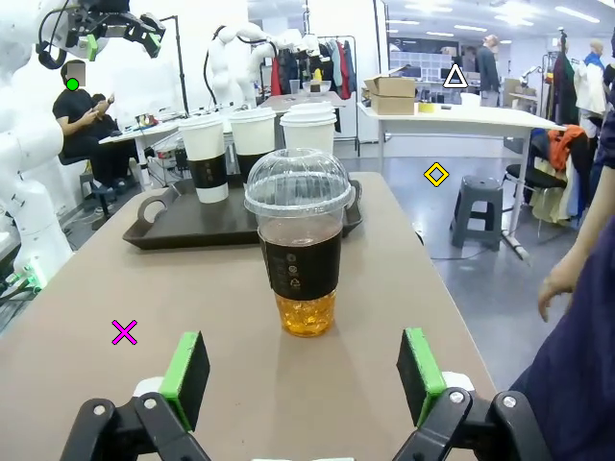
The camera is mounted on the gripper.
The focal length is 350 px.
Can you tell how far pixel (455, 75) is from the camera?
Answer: 4.97 m
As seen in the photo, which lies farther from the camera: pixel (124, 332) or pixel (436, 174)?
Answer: pixel (436, 174)
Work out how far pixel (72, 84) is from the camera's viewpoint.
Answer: 2.08 m
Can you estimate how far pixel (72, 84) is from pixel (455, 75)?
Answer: 5.37 m
